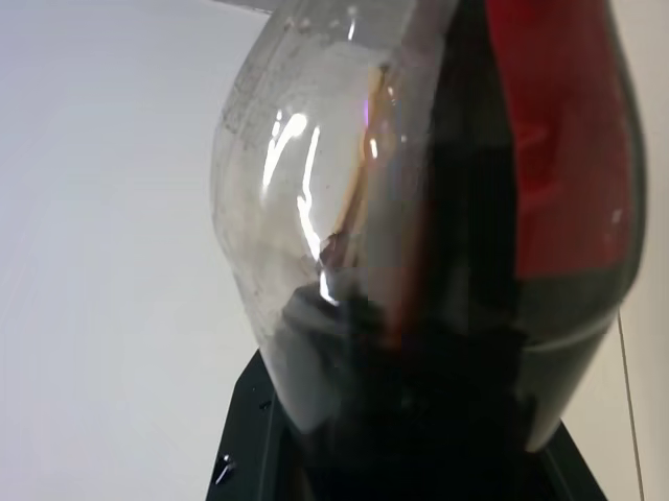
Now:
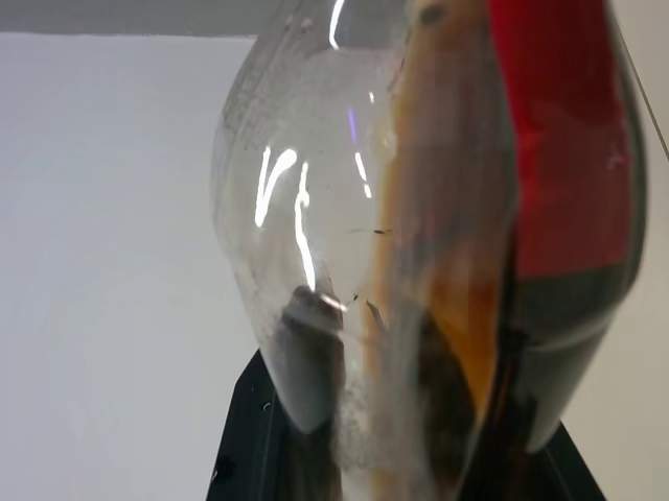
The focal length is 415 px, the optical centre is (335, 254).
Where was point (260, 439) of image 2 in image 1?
on the gripper
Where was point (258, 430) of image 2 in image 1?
on the gripper
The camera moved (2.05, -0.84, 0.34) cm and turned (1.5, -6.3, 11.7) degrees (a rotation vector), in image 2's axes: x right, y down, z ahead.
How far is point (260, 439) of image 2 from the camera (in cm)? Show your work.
Match in image 1: it moves with the camera, so can't triangulate
Depth by eye ~ 6.6 cm
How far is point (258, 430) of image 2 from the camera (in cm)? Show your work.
Match in image 1: it moves with the camera, so can't triangulate
Depth by eye ~ 6.8 cm
